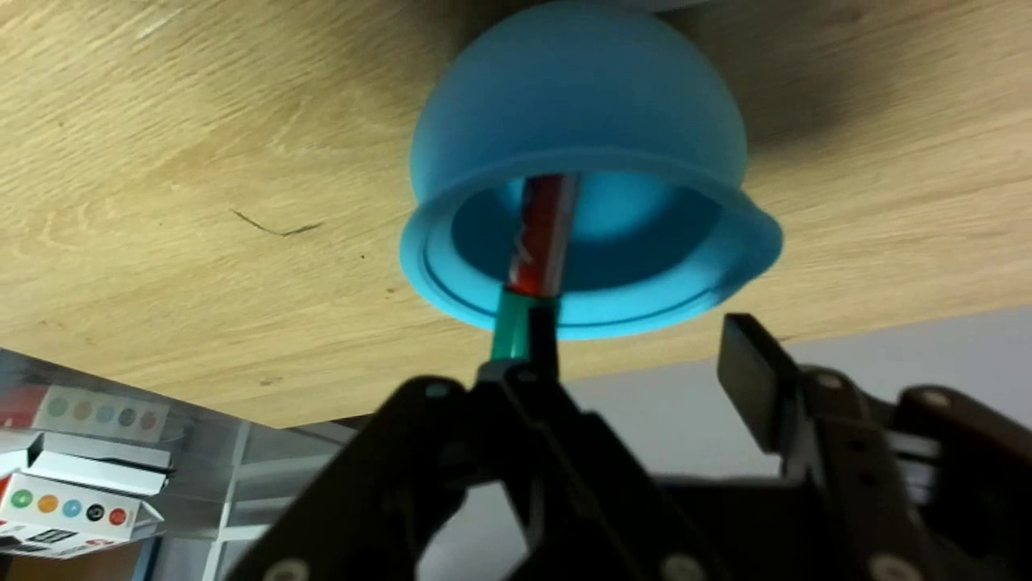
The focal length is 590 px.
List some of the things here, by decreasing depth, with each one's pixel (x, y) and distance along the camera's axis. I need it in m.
white cardboard box: [93, 462]; 0.761 m
white cardboard box: [39, 516]; 0.712 m
blue bowl: [665, 231]; 0.183 m

